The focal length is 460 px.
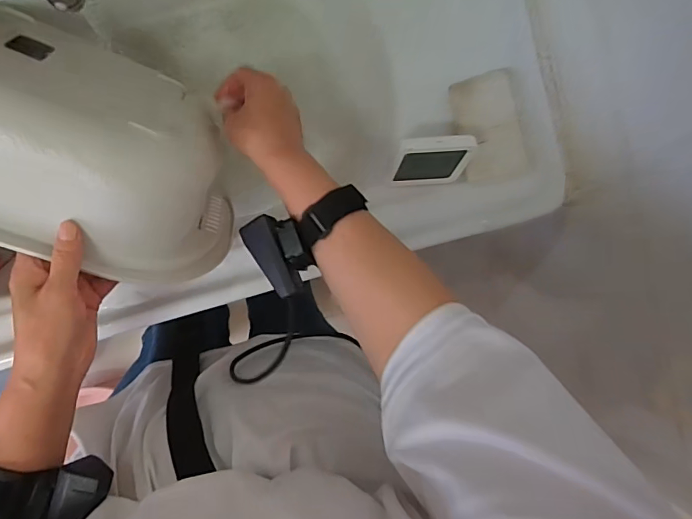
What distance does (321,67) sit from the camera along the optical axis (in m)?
0.545

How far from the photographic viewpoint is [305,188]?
37.2 cm

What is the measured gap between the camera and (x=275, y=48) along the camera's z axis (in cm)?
53.4

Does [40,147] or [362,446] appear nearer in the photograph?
[40,147]

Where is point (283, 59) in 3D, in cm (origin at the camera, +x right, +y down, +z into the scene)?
(-7.6, -24.0, 54.0)

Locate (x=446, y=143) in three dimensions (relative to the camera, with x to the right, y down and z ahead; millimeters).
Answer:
(93, -111, 453)

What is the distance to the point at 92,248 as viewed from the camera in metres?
0.340

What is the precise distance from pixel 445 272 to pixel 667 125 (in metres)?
0.599

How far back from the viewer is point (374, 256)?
34.4cm

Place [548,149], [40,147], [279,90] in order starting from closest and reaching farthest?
1. [40,147]
2. [279,90]
3. [548,149]

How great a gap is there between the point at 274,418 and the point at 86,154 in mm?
250

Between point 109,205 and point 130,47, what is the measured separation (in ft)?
0.896

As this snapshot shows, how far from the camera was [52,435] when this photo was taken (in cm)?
31.2

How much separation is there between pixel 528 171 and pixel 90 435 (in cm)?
49.2

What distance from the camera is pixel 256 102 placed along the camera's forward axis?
0.399 metres

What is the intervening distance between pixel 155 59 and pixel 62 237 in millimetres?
282

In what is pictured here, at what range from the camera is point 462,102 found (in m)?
0.502

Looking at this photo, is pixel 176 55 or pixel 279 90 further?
pixel 176 55

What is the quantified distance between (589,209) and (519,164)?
80 mm

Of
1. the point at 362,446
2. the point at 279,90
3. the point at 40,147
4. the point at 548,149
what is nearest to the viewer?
the point at 40,147

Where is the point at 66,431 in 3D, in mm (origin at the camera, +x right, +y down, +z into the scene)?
(-213, 131, 328)

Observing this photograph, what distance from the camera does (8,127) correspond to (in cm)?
28.8

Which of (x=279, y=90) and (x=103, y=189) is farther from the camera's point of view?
(x=279, y=90)
